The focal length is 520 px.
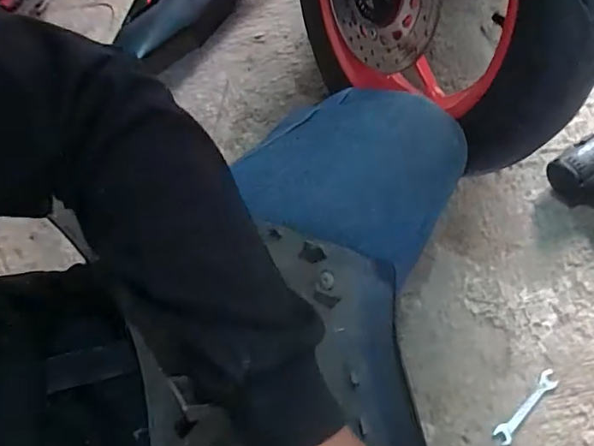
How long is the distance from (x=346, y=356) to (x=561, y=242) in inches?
18.39

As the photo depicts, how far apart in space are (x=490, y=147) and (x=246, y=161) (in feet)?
0.89

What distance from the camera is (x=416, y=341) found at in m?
0.68

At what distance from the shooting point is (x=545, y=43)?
1.440ft

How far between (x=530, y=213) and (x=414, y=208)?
1.106 ft

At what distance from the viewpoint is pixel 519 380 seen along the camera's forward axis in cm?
63.9

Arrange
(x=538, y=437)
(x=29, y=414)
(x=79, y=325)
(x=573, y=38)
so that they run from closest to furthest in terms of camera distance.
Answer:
(x=29, y=414) → (x=79, y=325) → (x=573, y=38) → (x=538, y=437)

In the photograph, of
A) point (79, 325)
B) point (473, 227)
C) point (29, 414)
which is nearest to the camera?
point (29, 414)

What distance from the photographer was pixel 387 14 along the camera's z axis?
0.58 metres

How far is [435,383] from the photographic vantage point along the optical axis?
652mm

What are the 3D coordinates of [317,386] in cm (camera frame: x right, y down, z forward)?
(1.4, 9.1, 31.4)

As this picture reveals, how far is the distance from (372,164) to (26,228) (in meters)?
0.56

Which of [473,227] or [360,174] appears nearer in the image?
[360,174]

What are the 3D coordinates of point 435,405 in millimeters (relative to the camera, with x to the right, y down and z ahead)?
(170, 213, 643)

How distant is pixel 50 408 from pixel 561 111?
19.59 inches

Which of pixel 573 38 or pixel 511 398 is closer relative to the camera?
pixel 573 38

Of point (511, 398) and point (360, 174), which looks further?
point (511, 398)

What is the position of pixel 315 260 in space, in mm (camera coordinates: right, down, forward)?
(16, 25, 395)

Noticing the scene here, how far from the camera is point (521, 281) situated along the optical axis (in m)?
0.68

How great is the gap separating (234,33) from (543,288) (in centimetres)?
65.4

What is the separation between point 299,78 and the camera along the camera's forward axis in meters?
0.85

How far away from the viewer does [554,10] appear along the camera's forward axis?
0.42 metres

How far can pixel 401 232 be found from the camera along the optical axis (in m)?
0.47
